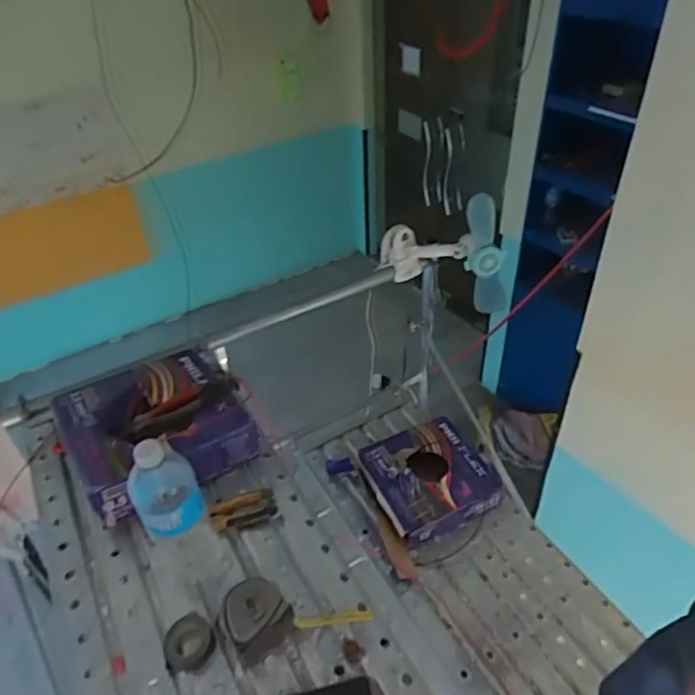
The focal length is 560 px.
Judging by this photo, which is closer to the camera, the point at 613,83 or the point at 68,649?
the point at 68,649

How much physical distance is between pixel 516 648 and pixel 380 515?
391 millimetres

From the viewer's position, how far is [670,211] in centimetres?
117.0

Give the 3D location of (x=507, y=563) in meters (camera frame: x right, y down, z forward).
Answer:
(0.352, 0.474, 1.229)

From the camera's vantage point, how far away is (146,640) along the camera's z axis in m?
0.747

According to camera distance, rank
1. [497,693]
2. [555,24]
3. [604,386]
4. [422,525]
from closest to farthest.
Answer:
[497,693]
[422,525]
[604,386]
[555,24]

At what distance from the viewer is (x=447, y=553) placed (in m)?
1.252

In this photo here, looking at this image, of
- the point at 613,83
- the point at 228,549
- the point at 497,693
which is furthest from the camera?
the point at 613,83

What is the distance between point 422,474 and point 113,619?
0.746 meters

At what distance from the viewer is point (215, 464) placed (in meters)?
0.903

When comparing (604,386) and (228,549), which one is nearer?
(228,549)

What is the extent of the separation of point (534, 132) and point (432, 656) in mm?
2037

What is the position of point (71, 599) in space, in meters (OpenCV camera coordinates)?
(-0.382, 0.349, 0.775)

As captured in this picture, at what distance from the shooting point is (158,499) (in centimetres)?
66.2

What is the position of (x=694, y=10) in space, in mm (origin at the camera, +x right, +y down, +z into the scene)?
(658, -639, 1060)

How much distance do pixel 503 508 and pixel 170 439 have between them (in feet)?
2.698

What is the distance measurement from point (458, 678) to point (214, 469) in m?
0.624

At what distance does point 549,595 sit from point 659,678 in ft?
1.471

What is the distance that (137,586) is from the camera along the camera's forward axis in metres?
0.797

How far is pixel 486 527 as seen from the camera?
129.6 cm

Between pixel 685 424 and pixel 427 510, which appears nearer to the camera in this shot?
pixel 685 424

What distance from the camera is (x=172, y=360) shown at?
104.8 cm

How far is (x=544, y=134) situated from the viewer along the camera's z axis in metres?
2.325
